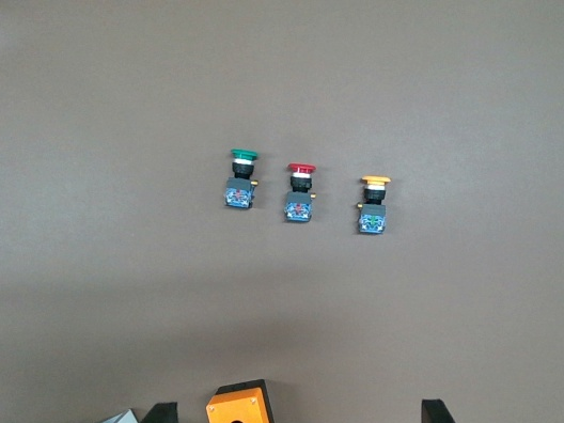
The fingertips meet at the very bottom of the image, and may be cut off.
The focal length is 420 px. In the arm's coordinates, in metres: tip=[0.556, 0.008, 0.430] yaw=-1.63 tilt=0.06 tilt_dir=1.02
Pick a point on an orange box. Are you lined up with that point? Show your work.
Orange box: pixel (239, 419)
Going straight down, the gripper lands at: (331, 272)
Offset right in the image ≈ -0.126 m
Offset up in the image ≈ -0.191 m
Image right, in the arm's axes = (cos(yaw), sin(yaw)) = (cos(-1.63), sin(-1.63)) = (-0.059, -0.998)
Image up, in the arm's axes = (-sin(yaw), cos(yaw)) = (0.998, -0.059)
Move = offset right × image right + offset up × image up = -0.126 × (-0.059, -0.998) + (-0.191) × (0.998, -0.059) = (-0.183, 0.137) m
Goal = tip + move = (0.556, 0.008) + (-0.183, 0.137) = (0.373, 0.145) m
Distance to move = √((-0.183)² + 0.137²) = 0.229 m
Lined up (within 0.02 m)? 0.229 ≥ 0.02, so no
